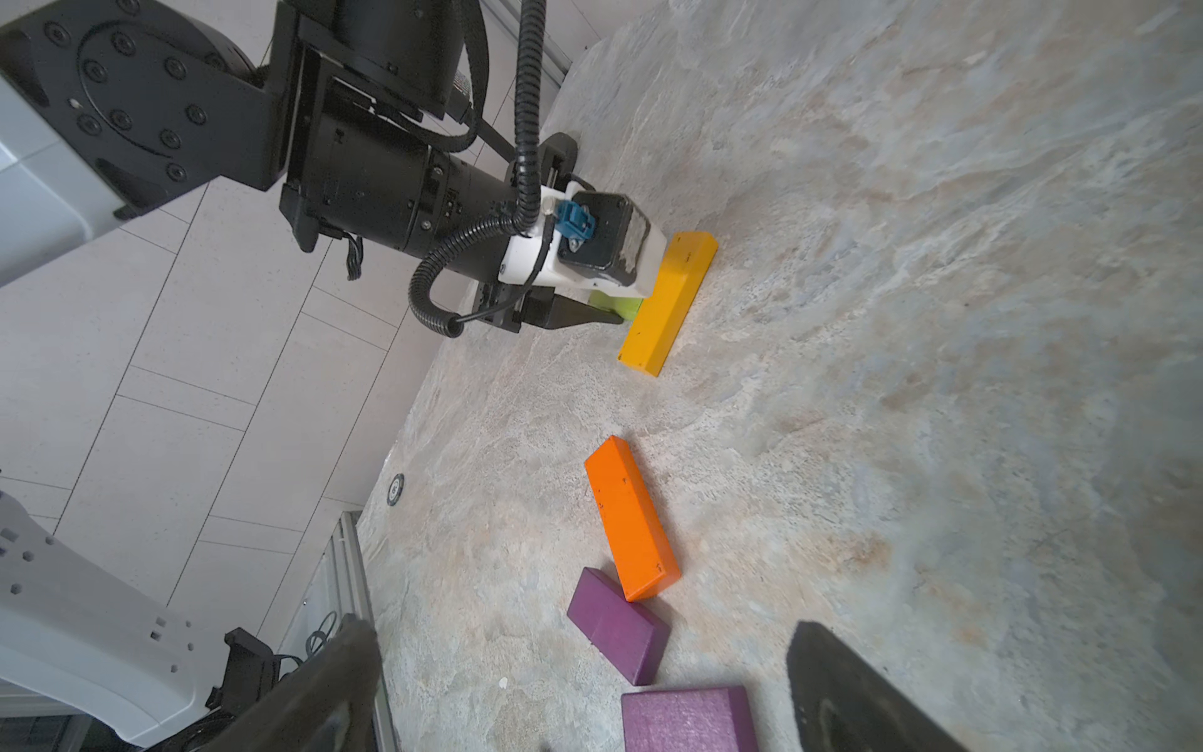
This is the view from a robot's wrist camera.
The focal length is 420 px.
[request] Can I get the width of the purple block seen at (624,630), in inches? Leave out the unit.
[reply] 1.3
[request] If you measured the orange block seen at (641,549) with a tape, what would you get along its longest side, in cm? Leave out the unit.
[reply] 9.0
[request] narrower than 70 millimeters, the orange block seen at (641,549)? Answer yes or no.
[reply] yes
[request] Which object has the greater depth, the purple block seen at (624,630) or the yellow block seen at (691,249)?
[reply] yellow block
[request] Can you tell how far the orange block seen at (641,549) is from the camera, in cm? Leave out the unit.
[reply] 23.0
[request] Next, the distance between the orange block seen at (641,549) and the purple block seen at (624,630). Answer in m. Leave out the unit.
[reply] 0.039
